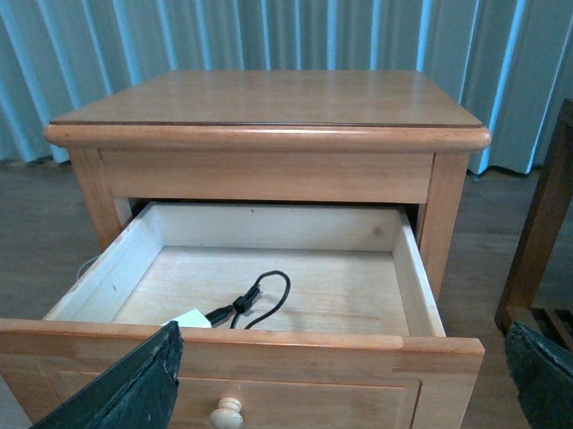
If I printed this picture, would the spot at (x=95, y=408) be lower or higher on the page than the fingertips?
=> Lower.
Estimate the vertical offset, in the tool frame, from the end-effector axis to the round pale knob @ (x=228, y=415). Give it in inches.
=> 7.5 inches down.
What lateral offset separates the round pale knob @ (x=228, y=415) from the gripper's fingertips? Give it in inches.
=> 2.6 inches to the left.
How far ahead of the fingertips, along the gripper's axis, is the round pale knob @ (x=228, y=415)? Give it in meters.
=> 0.115 meters.
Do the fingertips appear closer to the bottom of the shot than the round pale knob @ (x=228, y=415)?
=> No.
